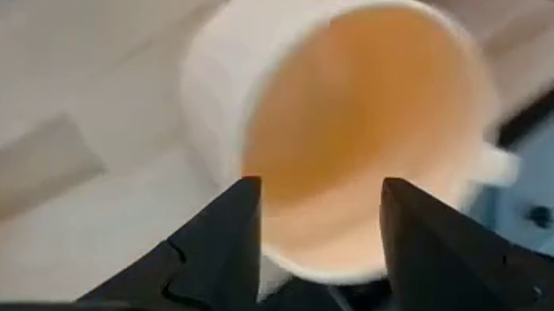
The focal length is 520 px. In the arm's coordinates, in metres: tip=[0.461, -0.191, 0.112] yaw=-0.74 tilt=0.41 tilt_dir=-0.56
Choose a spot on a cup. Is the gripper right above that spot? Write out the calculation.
Cup: at (337, 88)
Where the gripper would land: (200, 92)
Gap right in the image: about 0.061 m
Gap up in the image: about -0.003 m
Image right, in the arm's axes = (cos(yaw), sin(yaw)) = (cos(-0.74), sin(-0.74)) = (0.738, -0.674)
Image up, in the arm's axes = (-sin(yaw), cos(yaw)) = (0.674, 0.738)
Move = gap right * image right + gap up * image up = 0.061 * (0.738, -0.674) + (-0.003) * (0.674, 0.738) = (0.043, -0.043) m
New position = tip + move = (0.461, -0.191) + (0.043, -0.043) = (0.504, -0.234) m
Distance to move = sqrt(0.043^2 + (-0.043)^2) = 0.061 m
Lined up (within 0.02 m)? 0.061 >= 0.02, so no
